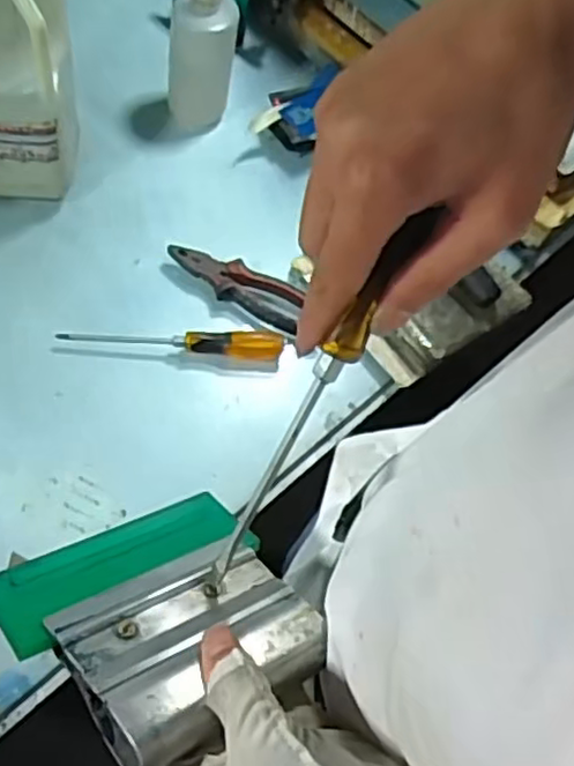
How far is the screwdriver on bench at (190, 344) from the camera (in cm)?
80.8
